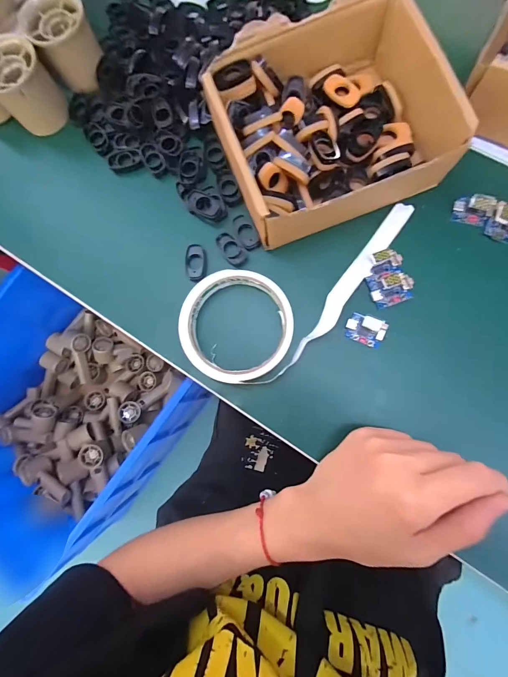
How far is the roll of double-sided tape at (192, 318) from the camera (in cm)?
26.5
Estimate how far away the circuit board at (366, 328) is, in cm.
26.3
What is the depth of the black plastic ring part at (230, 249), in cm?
28.3
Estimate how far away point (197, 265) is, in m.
0.280
